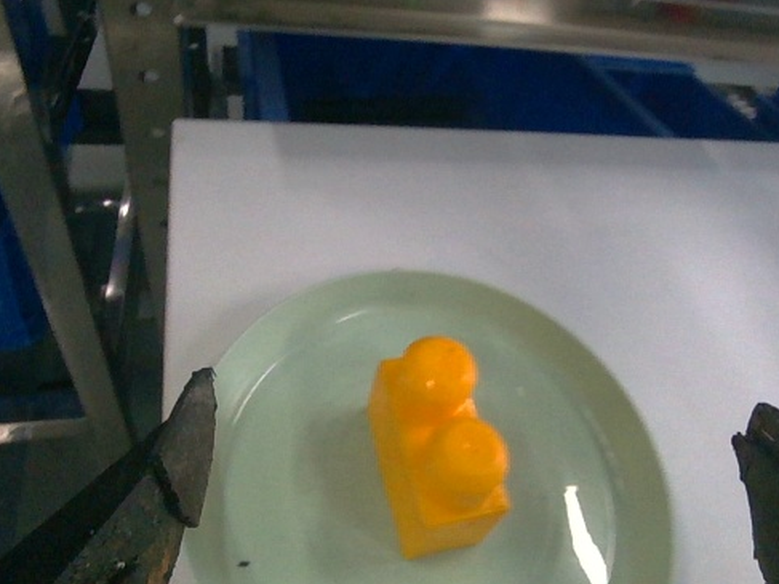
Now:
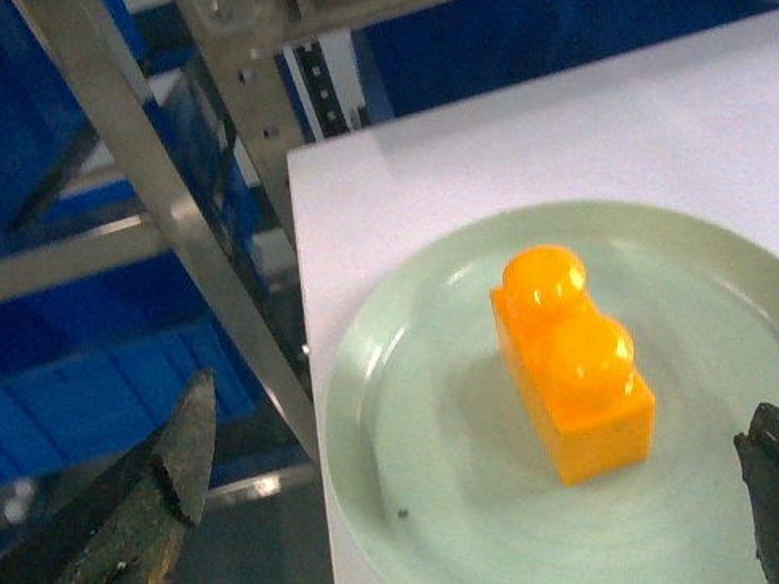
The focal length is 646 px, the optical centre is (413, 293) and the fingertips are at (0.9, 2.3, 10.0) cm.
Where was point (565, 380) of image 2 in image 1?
[440, 476]
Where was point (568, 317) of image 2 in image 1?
[454, 414]
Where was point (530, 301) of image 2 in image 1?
[421, 387]
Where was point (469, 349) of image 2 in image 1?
[336, 398]
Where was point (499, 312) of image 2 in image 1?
[385, 383]
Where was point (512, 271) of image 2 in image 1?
[413, 354]
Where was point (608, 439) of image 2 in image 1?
[458, 531]
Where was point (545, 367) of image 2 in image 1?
[422, 457]
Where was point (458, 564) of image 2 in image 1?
out of view
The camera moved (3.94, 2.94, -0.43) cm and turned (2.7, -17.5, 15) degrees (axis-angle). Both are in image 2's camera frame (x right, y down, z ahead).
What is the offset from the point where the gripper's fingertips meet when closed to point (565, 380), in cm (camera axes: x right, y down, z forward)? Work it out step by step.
In image 1: (440, 476)
Lens distortion: small
Without the rotation = (440, 476) rotated by (-2.7, 17.5, -15) degrees = (703, 482)
Parallax in x = 703 − 565 = 138 px
Pixels from centre = 703 − 413 = 290 px
Depth = (focal length × move right − pixels from centre × move ahead) ÷ parallax = (646 × 3.94 − 290 × (-0.43)) ÷ 138 = (2545.24 − (-124.7)) ÷ 138 = 2669.94 ÷ 138 = 19.3 cm
Right of the camera = (x − centre x) × depth ÷ focal length = (565 − 413) × 19.3 ÷ 646 = 4.5 cm
Down from the camera = (y − centre y) × depth ÷ focal length = (380 − 293) × 19.3 ÷ 646 = 2.6 cm
From the fingertips = (right, down, depth) − fingertips = (4.5, 2.6, 19.3) − (0.9, 2.3, 10.0) = (3.6, 0.3, 9.3) cm
Is that point where the fingertips would close? no
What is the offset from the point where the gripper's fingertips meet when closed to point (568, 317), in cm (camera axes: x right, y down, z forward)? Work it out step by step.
In image 1: (454, 414)
Lens distortion: small
Without the rotation = (454, 414) rotated by (-2.7, 17.5, -15) degrees = (700, 413)
Parallax in x = 700 − 568 = 132 px
Pixels from centre = 700 − 413 = 287 px
Depth = (focal length × move right − pixels from centre × move ahead) ÷ parallax = (646 × 3.94 − 287 × (-0.43)) ÷ 132 = (2545.24 − (-123.41)) ÷ 132 = 2668.65 ÷ 132 = 20.2 cm
Right of the camera = (x − centre x) × depth ÷ focal length = (568 − 413) × 20.2 ÷ 646 = 4.8 cm
Down from the camera = (y − centre y) × depth ÷ focal length = (317 − 293) × 20.2 ÷ 646 = 0.8 cm
From the fingertips = (right, down, depth) − fingertips = (4.8, 0.8, 20.2) − (0.9, 2.3, 10.0) = (3.9, -1.5, 10.2) cm
Is that point where the fingertips would close? no
